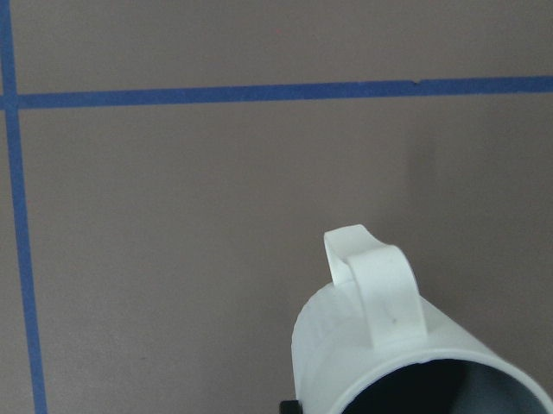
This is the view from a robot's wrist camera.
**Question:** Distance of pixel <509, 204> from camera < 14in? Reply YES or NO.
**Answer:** YES.

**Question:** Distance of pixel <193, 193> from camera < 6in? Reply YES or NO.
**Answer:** NO.

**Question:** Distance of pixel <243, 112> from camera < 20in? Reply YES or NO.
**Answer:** YES.

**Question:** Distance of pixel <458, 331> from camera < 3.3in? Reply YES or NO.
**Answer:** NO.

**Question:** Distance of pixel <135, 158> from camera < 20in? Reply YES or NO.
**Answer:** YES.

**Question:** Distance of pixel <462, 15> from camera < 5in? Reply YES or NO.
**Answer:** NO.

